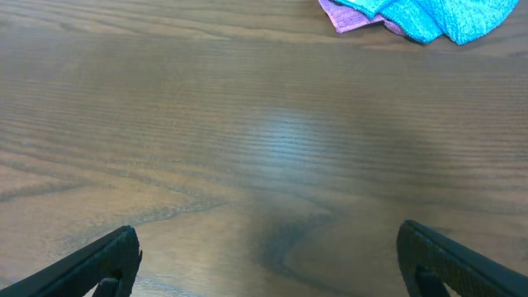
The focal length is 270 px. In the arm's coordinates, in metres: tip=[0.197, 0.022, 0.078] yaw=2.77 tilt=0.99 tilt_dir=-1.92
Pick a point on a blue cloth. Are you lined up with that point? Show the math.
Blue cloth: pixel (463, 19)
Going straight down, the gripper lands at: (265, 276)
Error right in the picture: about 0.198 m
Error up in the picture: about 0.233 m
Picture right, in the arm's axes = (cos(yaw), sin(yaw)) = (cos(2.77), sin(2.77)) = (-0.932, 0.363)
Picture up, in the arm's axes = (-sin(yaw), cos(yaw)) = (-0.363, -0.932)
Move = error right * picture right + error up * picture up = 0.198 * (-0.932, 0.363) + 0.233 * (-0.363, -0.932) = (-0.269, -0.145) m
New position = tip + move = (0.197, 0.022) + (-0.269, -0.145) = (-0.072, -0.123) m
Distance to move = sqrt((-0.269)^2 + (-0.145)^2) = 0.306 m
Lined up (within 0.02 m)? 0.306 >= 0.02, so no
